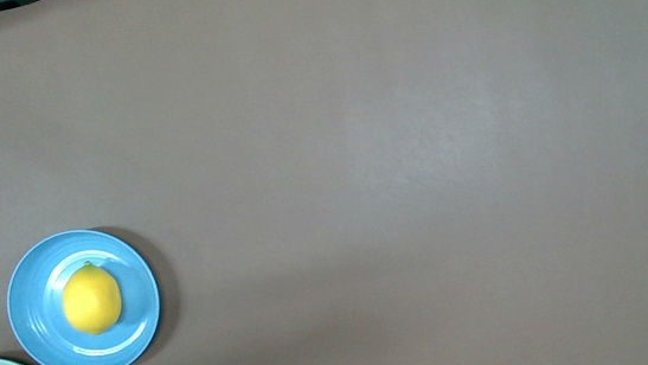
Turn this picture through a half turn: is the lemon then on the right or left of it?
right
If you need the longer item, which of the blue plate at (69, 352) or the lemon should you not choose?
the lemon
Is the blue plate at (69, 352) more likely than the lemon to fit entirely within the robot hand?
no
